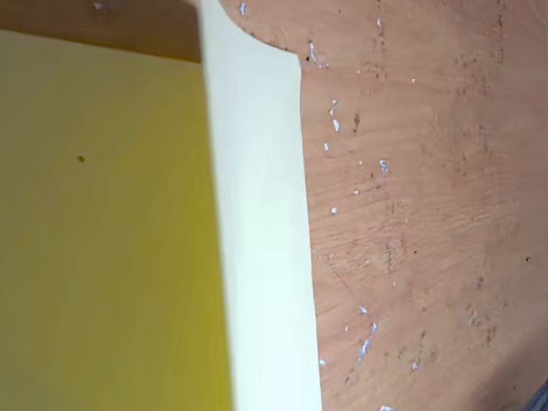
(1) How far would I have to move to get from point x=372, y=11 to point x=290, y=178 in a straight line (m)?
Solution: 0.11m or so.
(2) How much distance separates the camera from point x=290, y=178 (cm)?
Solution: Roughly 22cm.
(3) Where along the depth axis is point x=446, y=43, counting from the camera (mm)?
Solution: Maybe 355mm.
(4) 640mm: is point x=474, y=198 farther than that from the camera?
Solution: No
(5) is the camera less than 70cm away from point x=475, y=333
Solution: Yes
